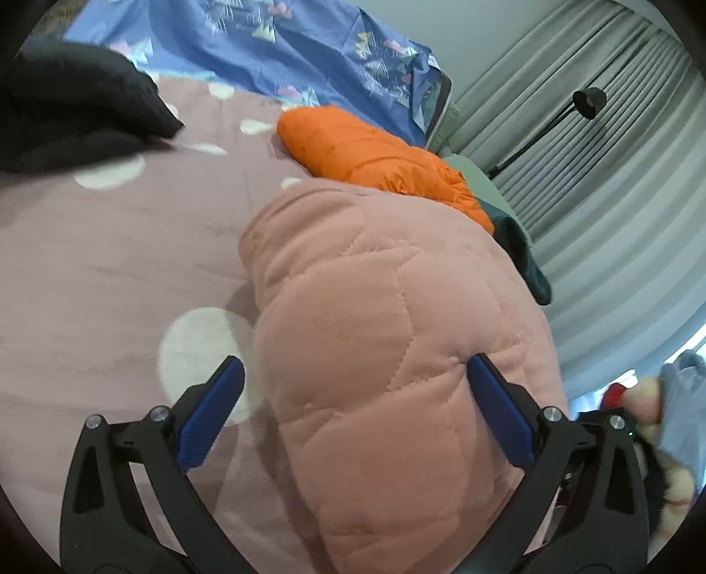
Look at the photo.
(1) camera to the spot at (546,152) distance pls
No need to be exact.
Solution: Around 90 cm
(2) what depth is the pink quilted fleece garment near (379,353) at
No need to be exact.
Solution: Around 10 cm
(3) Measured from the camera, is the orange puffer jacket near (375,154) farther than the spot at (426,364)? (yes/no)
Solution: Yes
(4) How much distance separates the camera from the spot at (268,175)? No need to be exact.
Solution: Around 28 cm
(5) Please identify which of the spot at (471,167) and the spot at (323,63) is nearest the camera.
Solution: The spot at (323,63)
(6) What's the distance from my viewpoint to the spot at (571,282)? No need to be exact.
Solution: Around 85 cm
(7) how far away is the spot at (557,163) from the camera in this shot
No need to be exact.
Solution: Around 87 cm
